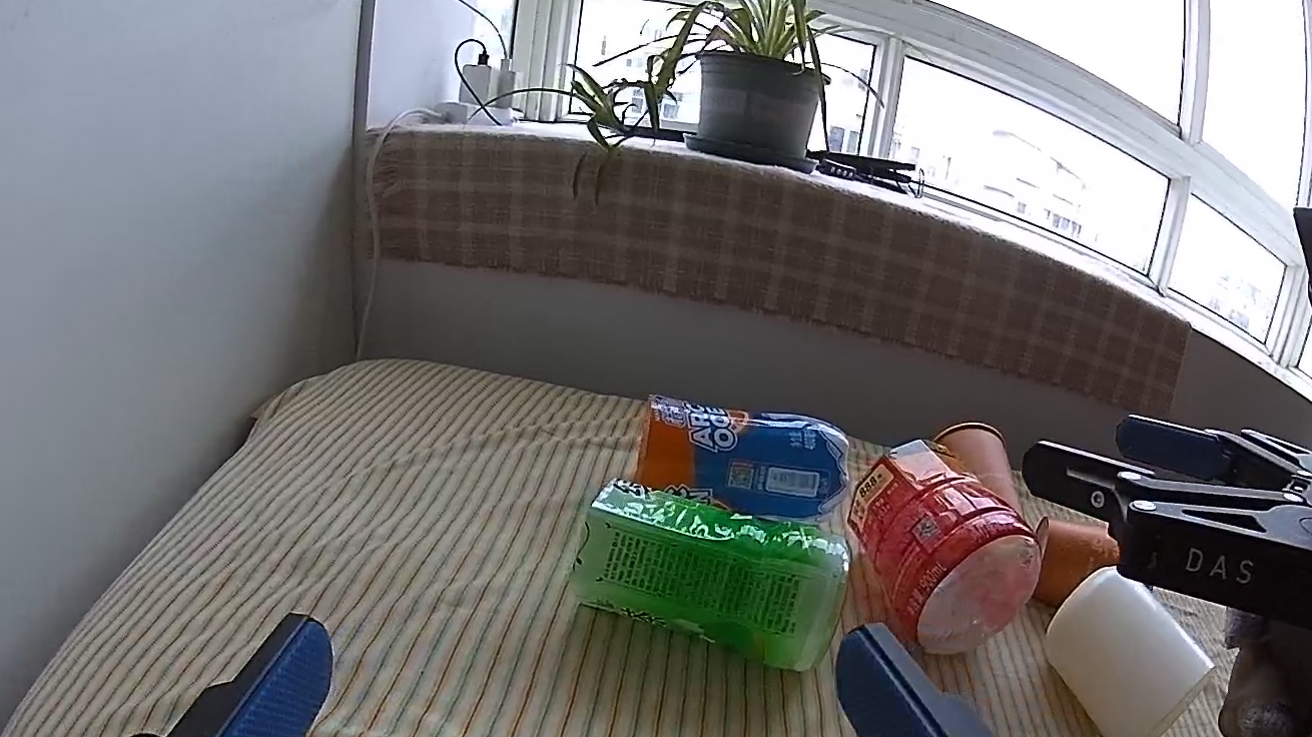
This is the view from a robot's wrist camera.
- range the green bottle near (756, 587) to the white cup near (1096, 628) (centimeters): 19.8
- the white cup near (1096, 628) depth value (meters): 0.226
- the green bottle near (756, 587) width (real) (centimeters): 5.5
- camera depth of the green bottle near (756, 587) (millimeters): 242
